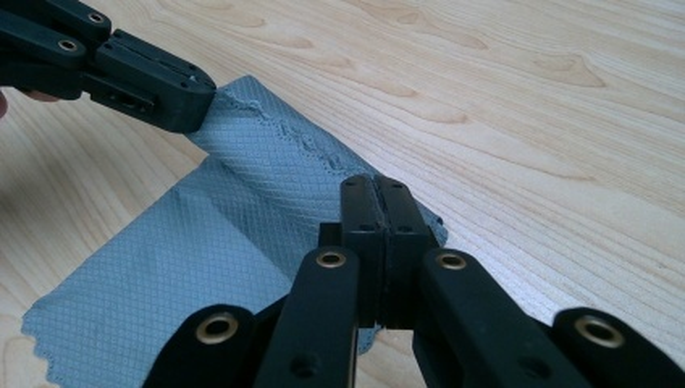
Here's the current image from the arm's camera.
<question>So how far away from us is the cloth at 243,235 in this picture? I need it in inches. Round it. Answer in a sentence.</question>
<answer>From where the picture was taken, the cloth at 243,235 is about 7 in away.</answer>
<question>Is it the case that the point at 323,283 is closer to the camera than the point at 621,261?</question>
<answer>Yes.</answer>
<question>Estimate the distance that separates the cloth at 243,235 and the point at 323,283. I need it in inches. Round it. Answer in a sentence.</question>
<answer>The real-world distance between the cloth at 243,235 and the point at 323,283 is approximately 4 in.</answer>
